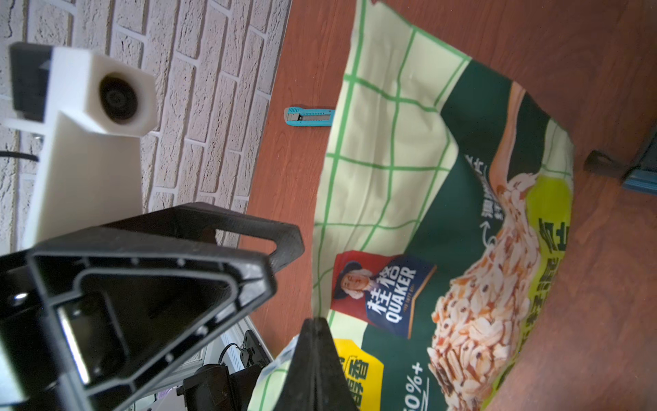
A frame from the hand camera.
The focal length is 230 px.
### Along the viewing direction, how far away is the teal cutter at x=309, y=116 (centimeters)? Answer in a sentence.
Seen from the camera, the teal cutter at x=309, y=116 lies at a depth of 42.4 cm.

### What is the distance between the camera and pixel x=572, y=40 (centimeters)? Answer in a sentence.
Pixel x=572, y=40 appears at a camera distance of 18.6 cm.

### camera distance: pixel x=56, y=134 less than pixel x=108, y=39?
Yes

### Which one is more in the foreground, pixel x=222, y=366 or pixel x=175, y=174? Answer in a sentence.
Between pixel x=175, y=174 and pixel x=222, y=366, the nearer to the camera turns out to be pixel x=222, y=366.

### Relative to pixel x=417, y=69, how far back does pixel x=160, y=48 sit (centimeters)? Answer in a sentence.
Seen from the camera, pixel x=160, y=48 lies further off than pixel x=417, y=69 by about 38.4 cm.

